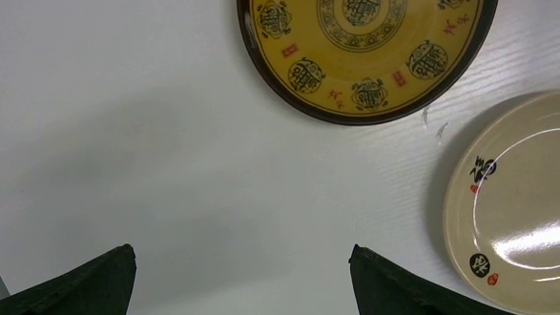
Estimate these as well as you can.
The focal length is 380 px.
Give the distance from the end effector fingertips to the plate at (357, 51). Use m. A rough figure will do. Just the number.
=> 0.16
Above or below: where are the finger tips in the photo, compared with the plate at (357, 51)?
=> below
